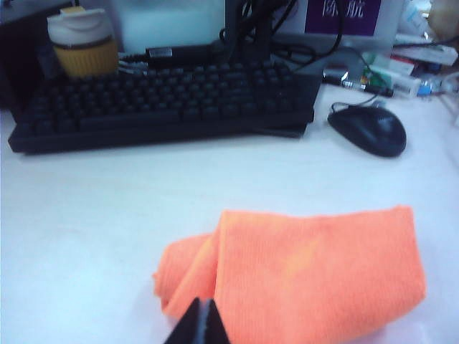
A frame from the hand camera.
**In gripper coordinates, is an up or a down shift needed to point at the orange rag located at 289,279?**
down

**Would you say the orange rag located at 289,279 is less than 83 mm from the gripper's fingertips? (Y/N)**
N

